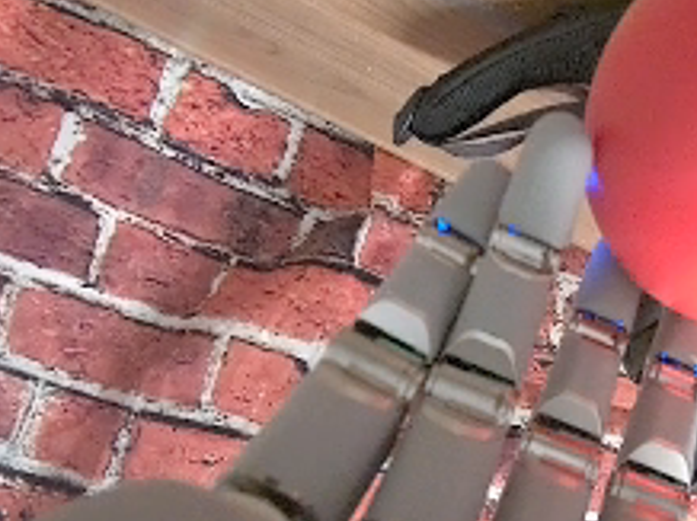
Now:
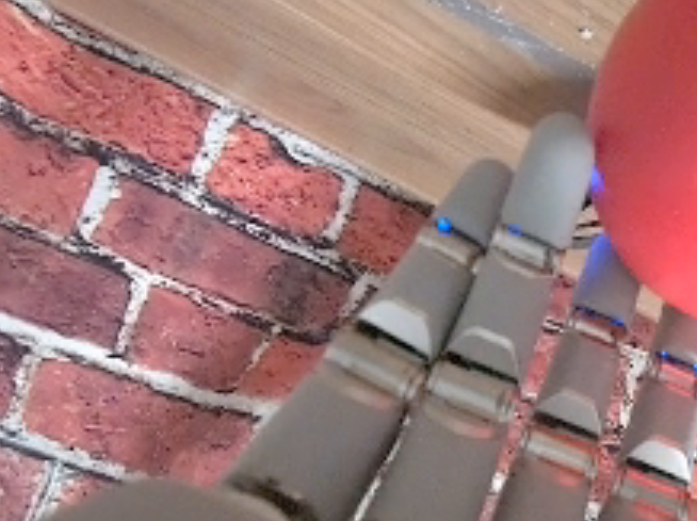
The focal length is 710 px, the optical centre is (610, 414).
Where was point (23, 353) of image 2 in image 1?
[4, 282]
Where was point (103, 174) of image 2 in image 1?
[69, 119]
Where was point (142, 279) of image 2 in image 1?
[108, 215]
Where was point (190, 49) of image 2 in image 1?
[141, 1]
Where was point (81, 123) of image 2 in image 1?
[46, 73]
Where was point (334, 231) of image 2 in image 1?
[283, 171]
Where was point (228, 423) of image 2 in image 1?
[190, 341]
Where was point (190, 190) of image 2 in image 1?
[148, 133]
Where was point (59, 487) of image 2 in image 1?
[42, 403]
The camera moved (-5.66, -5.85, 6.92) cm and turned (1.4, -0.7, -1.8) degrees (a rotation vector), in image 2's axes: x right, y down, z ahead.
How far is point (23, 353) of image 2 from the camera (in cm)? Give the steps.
Same point in image 1: (4, 282)
Lens distortion: small, but non-square pixels can throw off triangulation
Estimated depth: about 51.1 cm
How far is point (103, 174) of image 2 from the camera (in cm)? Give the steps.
Same point in image 1: (69, 119)
Lens distortion: small, but non-square pixels can throw off triangulation
Estimated depth: about 52.0 cm
